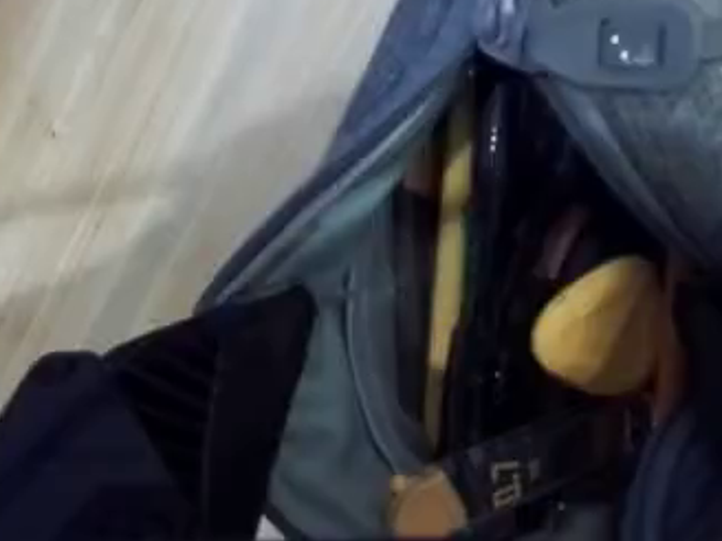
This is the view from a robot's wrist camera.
Please tell me the depth of the bag at <698, 148> as seen from the camera. Use a full sentence.
The estimated depth of the bag at <698, 148> from the camera is 169 millimetres.
Given pixel <205, 229> and pixel <558, 254>, return the one farther from the camera. Use a full sentence.
Comparing pixel <205, 229> with pixel <558, 254>, the object at greater depth is pixel <205, 229>.
How far away does pixel <348, 9> sit from the point where this was shot? Use a full sentence.
Relative to the camera, pixel <348, 9> sits at a depth of 263 millimetres.
Calculate the distance from pixel <221, 53> to the bag at <698, 148>. Use a full sentence.
The Euclidean distance from pixel <221, 53> to the bag at <698, 148> measures 176 millimetres.
